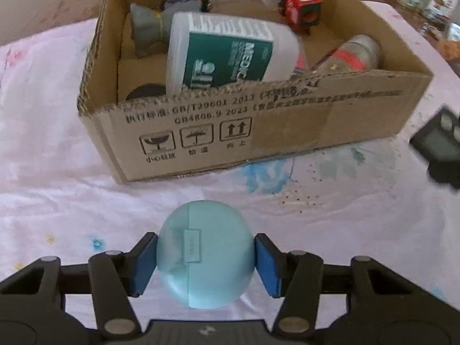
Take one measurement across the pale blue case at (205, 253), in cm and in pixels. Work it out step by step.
Actual size ≈ 5.4 cm
Endpoints: (205, 200), (205, 309)
Apparent size = 309 − 200 = 109 px
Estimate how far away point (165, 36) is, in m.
0.24
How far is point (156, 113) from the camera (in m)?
0.15
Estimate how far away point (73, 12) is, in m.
0.37
